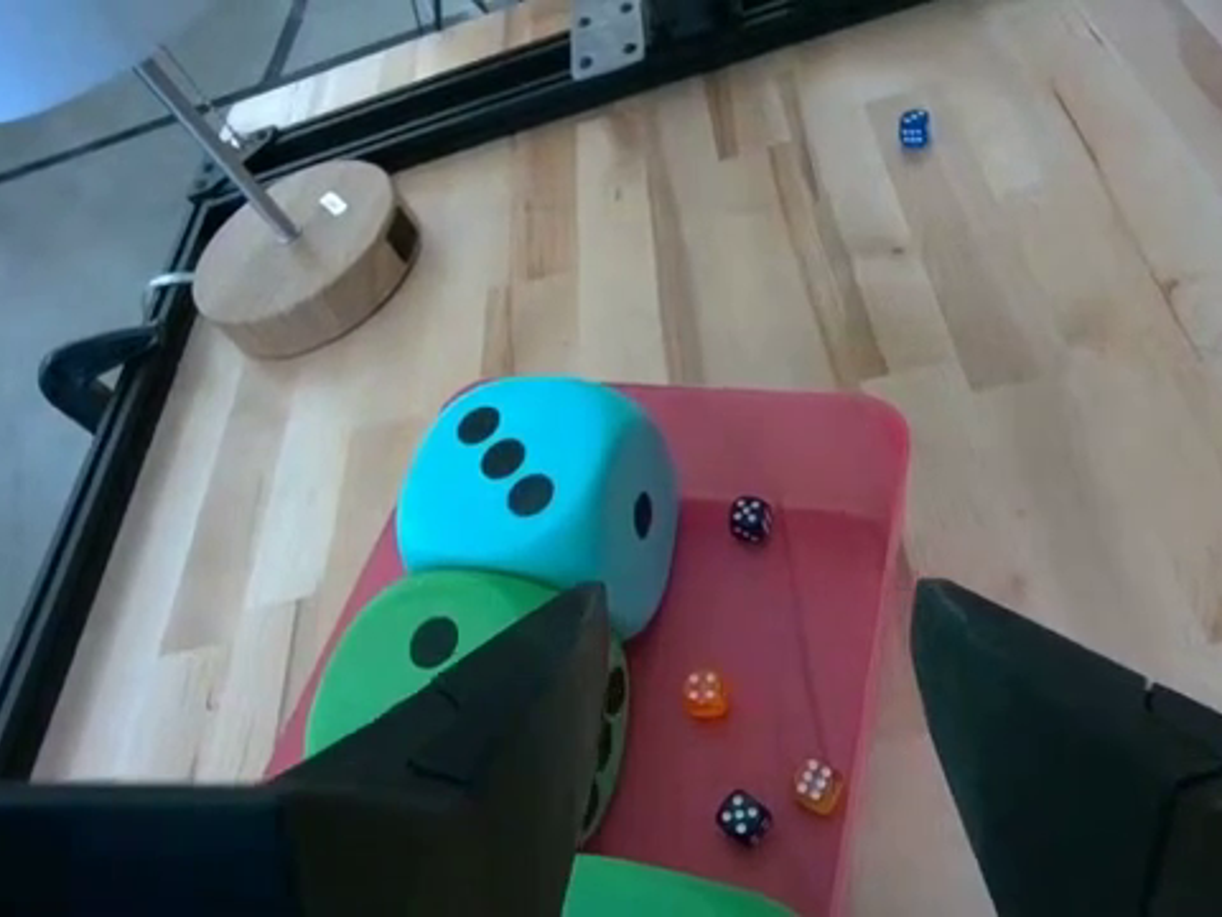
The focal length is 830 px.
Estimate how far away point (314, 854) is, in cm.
3.8
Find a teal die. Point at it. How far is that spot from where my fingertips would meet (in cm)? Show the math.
Where the fingertips would meet: at (765, 610), depth ≈ 11.0 cm
Teal die: at (538, 497), depth ≈ 27.6 cm
Ahead = object depth − fingertip depth = 27.6 − 11.0 = 16.6 cm
Right of the fingertips ≈ -6.0 cm
Down from the fingertips ≈ -0.8 cm
Straight-line distance = √(ahead² + right² + down²) = √(16.6² + (-6.0)² + (-0.8)²) = 17.7 cm
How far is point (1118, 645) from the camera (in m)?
0.278
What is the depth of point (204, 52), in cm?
316.9
